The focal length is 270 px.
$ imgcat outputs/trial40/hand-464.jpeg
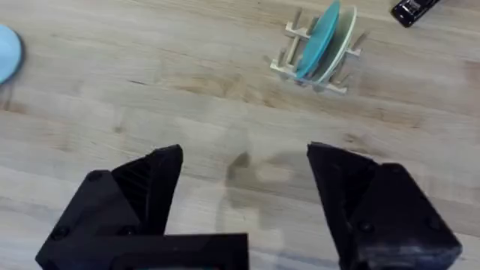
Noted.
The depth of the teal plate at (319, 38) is 364 mm.
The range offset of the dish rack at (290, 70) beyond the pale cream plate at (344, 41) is 100 mm.
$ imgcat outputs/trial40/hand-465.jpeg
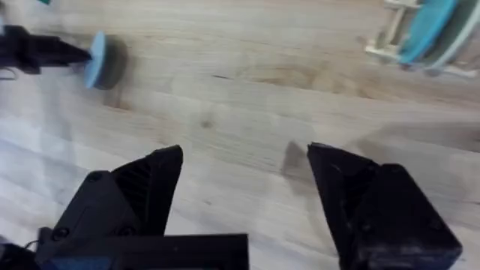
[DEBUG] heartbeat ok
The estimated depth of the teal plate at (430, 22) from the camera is 274 mm.
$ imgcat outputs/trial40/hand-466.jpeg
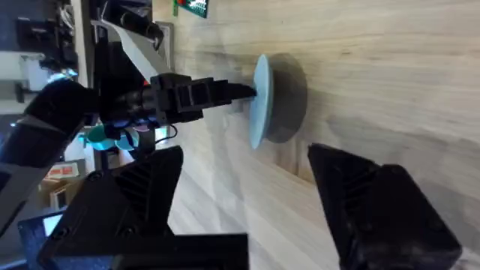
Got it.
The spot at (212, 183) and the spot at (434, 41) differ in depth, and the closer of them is the spot at (434, 41).
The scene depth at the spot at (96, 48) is 399 mm.
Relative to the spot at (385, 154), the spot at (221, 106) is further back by 236 mm.
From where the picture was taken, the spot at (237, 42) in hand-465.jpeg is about 452 mm away.
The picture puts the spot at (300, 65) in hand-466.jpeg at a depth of 311 mm.
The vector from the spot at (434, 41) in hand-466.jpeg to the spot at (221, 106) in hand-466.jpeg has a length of 328 mm.
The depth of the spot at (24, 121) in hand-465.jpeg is 639 mm.
